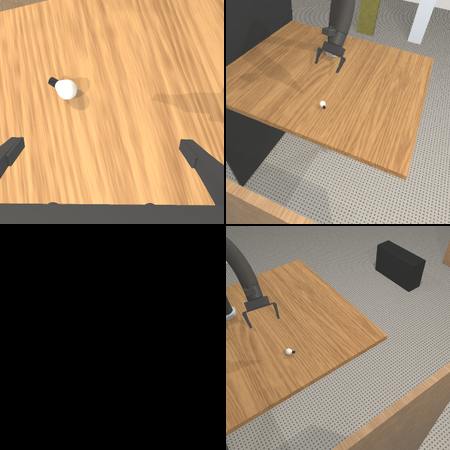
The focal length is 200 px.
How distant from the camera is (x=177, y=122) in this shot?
27.2 cm

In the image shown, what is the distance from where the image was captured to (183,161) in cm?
25.7

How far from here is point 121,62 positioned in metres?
0.299

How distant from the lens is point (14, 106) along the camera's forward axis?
0.931 ft

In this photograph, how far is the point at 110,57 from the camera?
0.303 m

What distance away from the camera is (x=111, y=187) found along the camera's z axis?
9.85 inches

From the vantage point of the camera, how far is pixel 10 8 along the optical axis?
2.347ft

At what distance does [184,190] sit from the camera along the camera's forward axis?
248 mm

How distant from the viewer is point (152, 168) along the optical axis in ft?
0.838
